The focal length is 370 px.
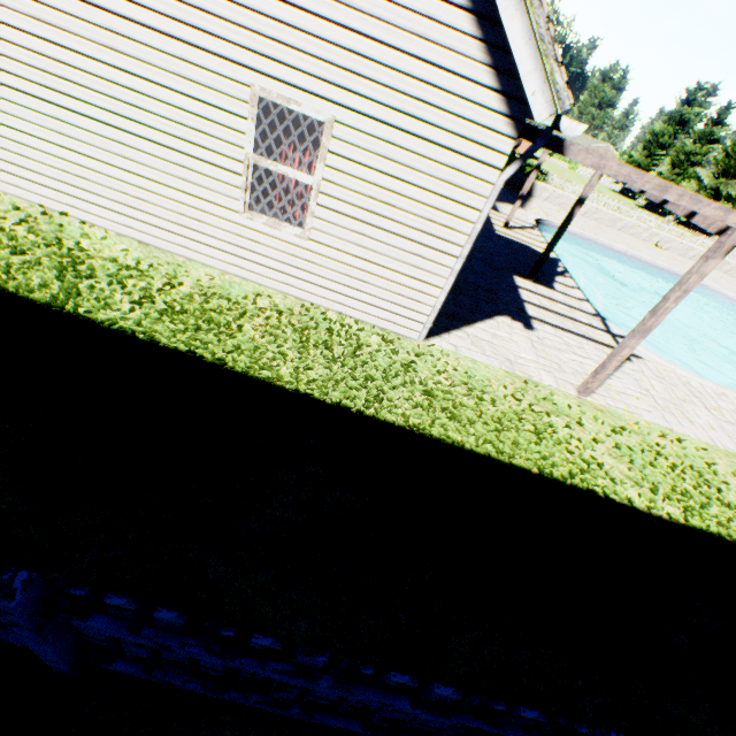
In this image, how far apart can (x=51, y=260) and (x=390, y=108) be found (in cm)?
463

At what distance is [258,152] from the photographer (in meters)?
6.13

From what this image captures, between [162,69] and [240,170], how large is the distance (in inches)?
50.6

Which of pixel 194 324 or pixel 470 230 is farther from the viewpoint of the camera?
pixel 470 230

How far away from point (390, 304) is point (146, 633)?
16.0 feet

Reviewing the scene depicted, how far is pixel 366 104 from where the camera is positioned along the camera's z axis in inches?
168

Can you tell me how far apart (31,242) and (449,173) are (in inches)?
215

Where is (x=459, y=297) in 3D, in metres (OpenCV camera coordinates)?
(1.99, -1.54, 7.99)

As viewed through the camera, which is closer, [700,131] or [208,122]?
[208,122]

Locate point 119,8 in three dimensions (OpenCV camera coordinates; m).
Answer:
(-2.75, -3.97, 4.07)

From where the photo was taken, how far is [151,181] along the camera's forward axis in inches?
203

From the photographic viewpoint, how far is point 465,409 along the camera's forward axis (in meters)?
5.08

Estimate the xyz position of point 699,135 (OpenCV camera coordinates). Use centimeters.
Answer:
(3339, -2343, 3703)

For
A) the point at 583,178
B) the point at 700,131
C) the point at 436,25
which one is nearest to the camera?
the point at 436,25

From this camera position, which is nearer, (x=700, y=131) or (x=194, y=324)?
(x=194, y=324)

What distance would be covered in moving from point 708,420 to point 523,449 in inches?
210

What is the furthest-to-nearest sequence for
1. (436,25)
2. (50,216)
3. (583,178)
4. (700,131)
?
(583,178) → (700,131) → (50,216) → (436,25)

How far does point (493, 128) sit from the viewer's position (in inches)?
166

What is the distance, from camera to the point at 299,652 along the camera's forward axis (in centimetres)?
156

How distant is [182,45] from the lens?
13.7ft

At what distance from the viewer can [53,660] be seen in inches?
76.6

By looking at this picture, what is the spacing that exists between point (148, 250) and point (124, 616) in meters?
5.52

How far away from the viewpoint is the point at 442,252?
17.0 ft
